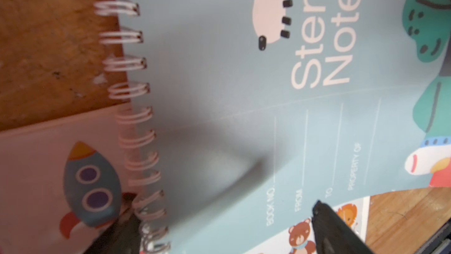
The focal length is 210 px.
The approach depth from the fingertips to the light blue notebook at 227,96 is about 0.020 metres.
To bring the jaws onto the light blue notebook at 227,96 vertically in the wrist view, the gripper should travel 0.047 metres up.
The arm's lateral step to align the jaws with the light blue notebook at 227,96 is 0.003 metres to the right.
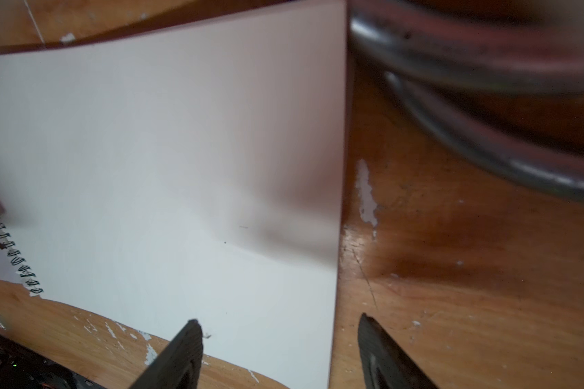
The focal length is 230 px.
The approach depth from the fingertips to the top page at 173,159 is about 0.048 metres.
To bring the jaws onto the top page at 173,159 vertically in the wrist view, the gripper should travel 0.054 metres up.
The arm's lateral step to align the jaws with the top page at 173,159 is 0.055 metres to the left.
